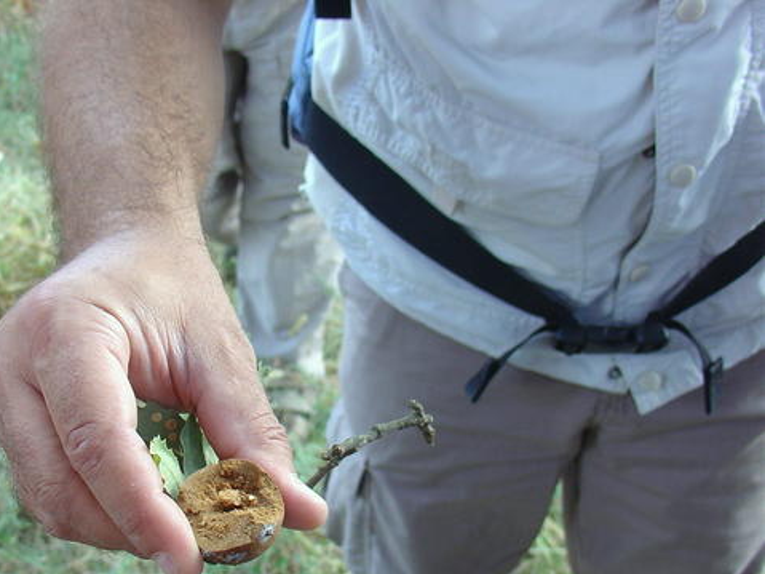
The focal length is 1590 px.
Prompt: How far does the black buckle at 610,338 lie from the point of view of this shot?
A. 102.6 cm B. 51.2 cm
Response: A.

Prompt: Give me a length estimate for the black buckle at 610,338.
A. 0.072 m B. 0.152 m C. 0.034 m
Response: A.

